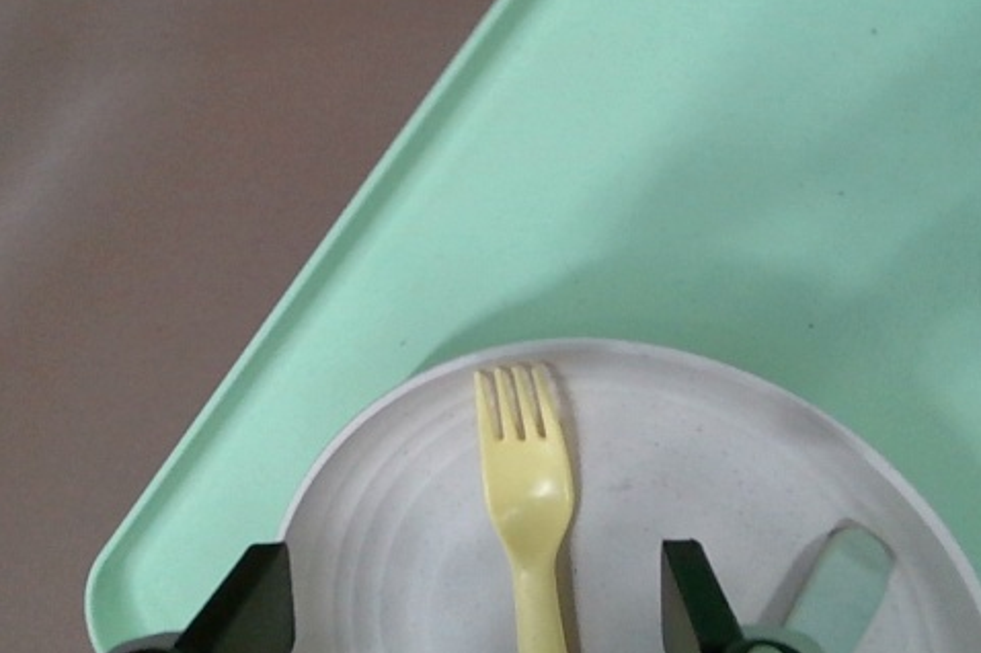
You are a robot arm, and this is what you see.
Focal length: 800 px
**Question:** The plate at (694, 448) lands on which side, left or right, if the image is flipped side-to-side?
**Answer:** left

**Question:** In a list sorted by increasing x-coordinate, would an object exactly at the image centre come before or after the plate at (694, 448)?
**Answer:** before

